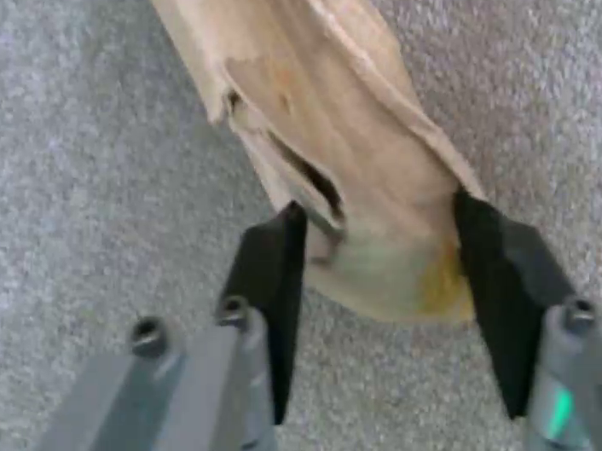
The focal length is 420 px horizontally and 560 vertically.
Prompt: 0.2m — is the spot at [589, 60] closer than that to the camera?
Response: Yes.

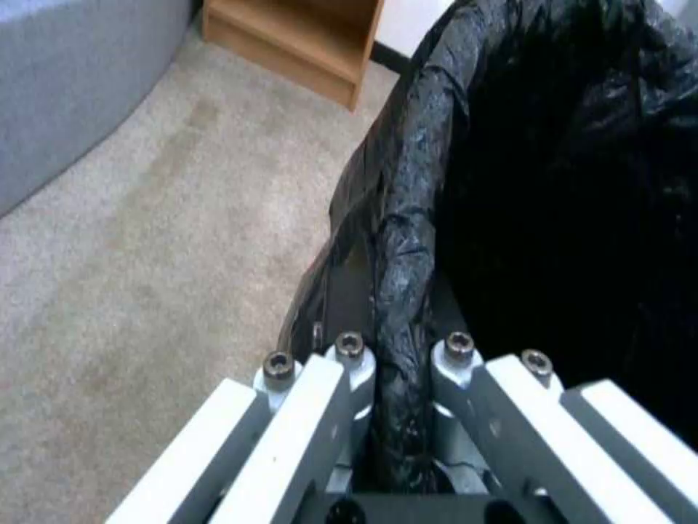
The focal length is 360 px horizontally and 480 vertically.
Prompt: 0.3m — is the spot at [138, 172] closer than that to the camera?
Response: No.

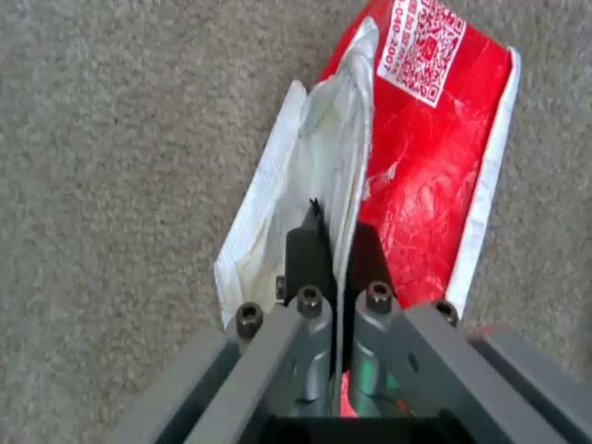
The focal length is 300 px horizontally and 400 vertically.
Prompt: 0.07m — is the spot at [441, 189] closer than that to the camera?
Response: No.

